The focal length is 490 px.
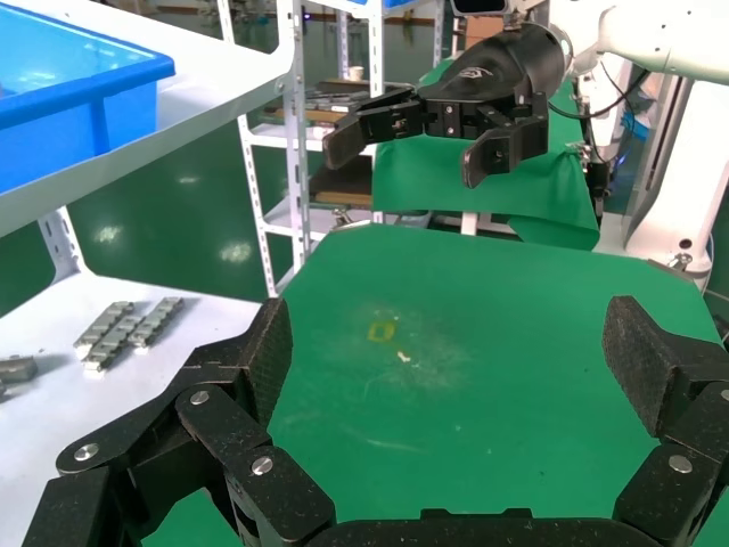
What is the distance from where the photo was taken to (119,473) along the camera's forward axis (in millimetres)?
96

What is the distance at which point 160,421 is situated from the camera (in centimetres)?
10.7

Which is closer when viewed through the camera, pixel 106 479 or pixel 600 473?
pixel 106 479

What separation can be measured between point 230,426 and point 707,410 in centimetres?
9.5

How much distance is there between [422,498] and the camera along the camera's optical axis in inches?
18.06

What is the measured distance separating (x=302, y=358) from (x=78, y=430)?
26.1 centimetres

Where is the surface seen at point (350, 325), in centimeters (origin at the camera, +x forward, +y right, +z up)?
(66.1, -1.8, -7.0)

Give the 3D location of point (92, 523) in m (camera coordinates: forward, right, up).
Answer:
(0.081, -0.042, -0.039)

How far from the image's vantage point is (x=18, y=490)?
531 millimetres

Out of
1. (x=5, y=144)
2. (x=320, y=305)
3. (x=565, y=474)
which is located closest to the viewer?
(x=5, y=144)

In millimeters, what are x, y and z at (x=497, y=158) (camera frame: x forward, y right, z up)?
(324, 90, 78)

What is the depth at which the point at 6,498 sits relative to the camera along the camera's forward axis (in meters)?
0.52

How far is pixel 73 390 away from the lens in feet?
2.12

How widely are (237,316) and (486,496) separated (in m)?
0.49

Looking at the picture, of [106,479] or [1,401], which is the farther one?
[1,401]

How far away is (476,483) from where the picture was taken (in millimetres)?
471

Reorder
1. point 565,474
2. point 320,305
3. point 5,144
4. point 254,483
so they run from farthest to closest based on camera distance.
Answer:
point 320,305, point 565,474, point 5,144, point 254,483

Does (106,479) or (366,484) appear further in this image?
(366,484)

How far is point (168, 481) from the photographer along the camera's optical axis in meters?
0.10

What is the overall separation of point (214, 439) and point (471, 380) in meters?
0.52

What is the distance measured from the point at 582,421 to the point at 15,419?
2.116 ft

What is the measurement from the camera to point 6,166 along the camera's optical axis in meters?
0.35

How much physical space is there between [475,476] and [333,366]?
211 mm
